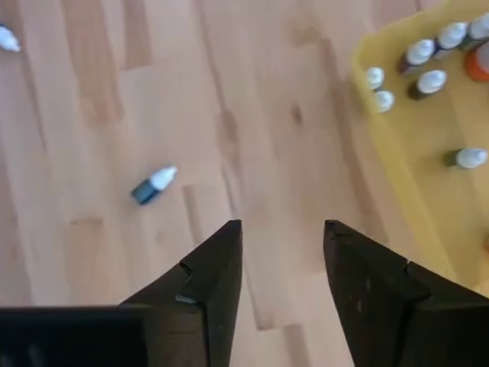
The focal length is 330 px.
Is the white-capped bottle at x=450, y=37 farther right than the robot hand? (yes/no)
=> Yes
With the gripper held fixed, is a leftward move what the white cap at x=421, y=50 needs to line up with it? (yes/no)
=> Yes
